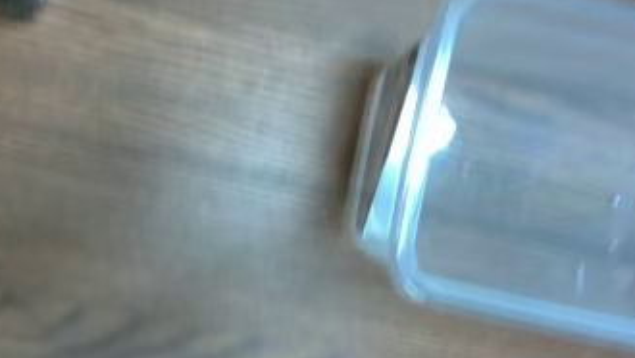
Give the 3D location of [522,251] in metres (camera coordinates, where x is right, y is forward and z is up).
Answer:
(0.111, 0.372, -0.040)

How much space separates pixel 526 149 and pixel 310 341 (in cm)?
16.1

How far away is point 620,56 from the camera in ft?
1.274

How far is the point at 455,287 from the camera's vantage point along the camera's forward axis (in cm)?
36.3

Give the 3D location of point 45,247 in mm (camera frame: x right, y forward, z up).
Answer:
(-143, 309, -36)

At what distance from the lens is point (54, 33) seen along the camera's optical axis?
0.312 m

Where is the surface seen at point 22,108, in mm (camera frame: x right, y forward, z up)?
(-155, 307, 37)

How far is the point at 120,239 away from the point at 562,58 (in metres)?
0.266

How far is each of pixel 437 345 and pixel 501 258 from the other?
60mm

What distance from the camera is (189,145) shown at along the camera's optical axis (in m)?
0.328

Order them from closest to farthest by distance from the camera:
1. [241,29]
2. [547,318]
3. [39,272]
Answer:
[39,272] < [241,29] < [547,318]

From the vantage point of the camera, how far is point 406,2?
35.9 centimetres

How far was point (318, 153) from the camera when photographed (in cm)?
34.5

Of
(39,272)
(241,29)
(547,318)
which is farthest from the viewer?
(547,318)

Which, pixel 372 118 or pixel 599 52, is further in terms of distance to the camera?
pixel 599 52

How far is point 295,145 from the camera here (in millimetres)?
342

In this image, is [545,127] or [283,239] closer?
[283,239]

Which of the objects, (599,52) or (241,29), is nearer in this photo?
(241,29)

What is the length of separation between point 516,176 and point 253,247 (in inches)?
6.02

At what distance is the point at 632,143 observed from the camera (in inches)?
15.30

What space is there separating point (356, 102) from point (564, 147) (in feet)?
0.398

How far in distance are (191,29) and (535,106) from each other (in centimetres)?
19.6

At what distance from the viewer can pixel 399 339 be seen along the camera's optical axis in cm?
35.4
